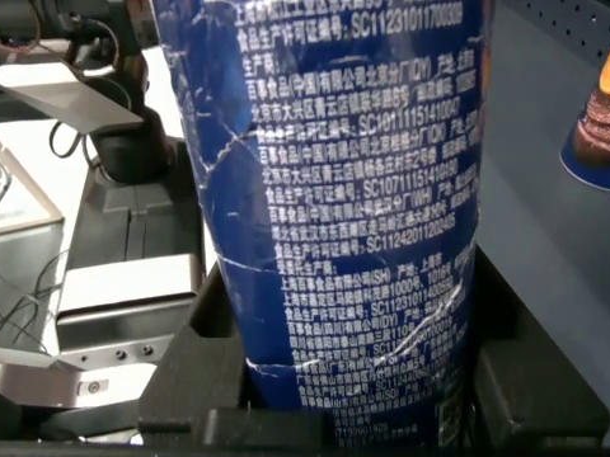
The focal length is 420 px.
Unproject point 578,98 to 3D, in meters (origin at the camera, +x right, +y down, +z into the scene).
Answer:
(0.245, -0.117, 0.368)

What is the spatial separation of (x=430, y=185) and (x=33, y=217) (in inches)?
76.55

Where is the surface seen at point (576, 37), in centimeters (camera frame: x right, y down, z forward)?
(27.3, -19.3, 41.3)

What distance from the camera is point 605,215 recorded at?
28.2cm

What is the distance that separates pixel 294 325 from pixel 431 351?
25 mm

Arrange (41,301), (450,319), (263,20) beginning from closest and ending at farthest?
(263,20) → (450,319) → (41,301)

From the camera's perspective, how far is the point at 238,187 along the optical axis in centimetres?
6.2

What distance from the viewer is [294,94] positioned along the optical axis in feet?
0.177

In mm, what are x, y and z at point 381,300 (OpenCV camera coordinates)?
(12, 11, 66)

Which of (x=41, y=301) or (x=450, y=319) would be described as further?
(x=41, y=301)

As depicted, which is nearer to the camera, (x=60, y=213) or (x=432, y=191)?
(x=432, y=191)

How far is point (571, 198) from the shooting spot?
11.53 inches

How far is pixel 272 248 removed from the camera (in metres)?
0.064

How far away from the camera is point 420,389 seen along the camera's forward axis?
7.5cm

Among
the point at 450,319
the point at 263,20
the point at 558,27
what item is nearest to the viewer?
the point at 263,20

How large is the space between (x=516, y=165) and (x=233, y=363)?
30.4 cm

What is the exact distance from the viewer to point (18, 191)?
70.39 inches

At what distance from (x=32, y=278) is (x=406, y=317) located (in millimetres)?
1728

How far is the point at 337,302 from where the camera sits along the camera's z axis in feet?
0.216

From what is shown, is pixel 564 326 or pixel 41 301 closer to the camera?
pixel 564 326

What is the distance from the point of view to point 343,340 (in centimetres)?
6.8

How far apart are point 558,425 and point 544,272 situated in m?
0.219
